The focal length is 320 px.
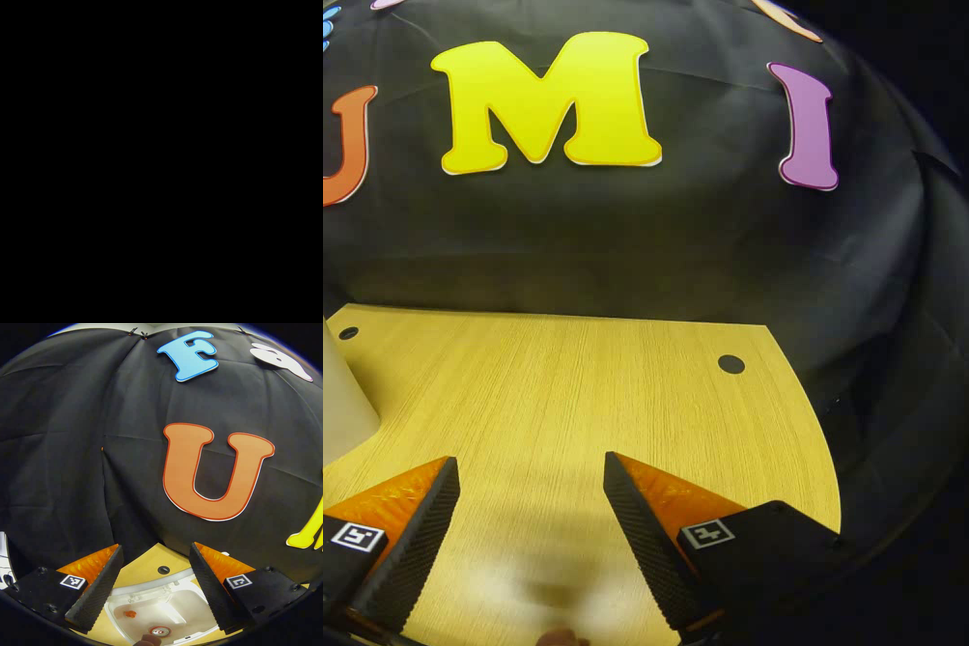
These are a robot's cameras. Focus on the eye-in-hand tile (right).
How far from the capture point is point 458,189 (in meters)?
0.397

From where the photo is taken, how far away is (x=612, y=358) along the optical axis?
1.734ft

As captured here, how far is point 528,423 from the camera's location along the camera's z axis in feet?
1.229

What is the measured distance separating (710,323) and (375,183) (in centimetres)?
75.1

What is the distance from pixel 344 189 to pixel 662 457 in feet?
2.542

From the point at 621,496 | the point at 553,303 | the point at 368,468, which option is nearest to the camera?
the point at 621,496

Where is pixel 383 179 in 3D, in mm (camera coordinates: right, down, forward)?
(-437, -308, 348)

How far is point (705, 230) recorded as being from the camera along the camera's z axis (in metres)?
0.507

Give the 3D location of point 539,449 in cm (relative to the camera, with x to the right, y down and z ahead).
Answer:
(-12.3, 18.2, 34.3)

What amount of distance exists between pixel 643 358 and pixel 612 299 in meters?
0.143

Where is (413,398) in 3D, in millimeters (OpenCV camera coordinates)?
(-344, 137, 361)

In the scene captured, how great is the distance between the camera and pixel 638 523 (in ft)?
0.312

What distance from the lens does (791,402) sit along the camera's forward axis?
0.491m

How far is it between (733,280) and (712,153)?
0.269 m

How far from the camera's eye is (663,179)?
0.441 metres

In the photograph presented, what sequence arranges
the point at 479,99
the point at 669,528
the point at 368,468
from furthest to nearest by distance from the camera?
1. the point at 479,99
2. the point at 368,468
3. the point at 669,528

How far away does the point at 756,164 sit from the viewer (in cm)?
43.3

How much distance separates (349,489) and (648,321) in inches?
24.39

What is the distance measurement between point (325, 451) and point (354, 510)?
1.217 ft

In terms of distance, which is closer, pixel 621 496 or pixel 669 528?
pixel 669 528

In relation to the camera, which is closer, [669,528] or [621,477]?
[669,528]

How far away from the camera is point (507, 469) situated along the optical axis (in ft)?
1.003

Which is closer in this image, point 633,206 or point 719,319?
point 633,206
